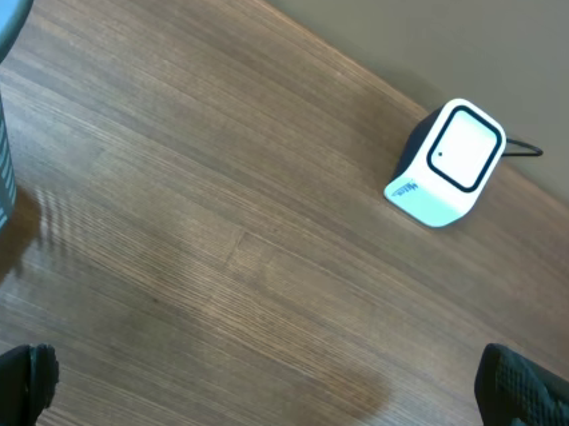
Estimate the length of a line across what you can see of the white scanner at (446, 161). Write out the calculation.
Real size ~ 14.2 cm
Edges: (415, 217), (478, 107)
Apparent size = sqrt((478 - 415)**2 + (217 - 107)**2) = 127 px
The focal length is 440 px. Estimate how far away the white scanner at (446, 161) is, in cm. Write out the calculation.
Depth = focal length * real size / apparent size = 440 * 14.2 / 127 = 49.2 cm
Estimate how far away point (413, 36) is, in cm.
51.6
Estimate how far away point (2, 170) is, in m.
0.277
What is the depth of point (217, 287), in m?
0.430
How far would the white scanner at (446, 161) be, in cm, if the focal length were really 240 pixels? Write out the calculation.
Depth = focal length * real size / apparent size = 240 * 14.2 / 127 = 26.8 cm
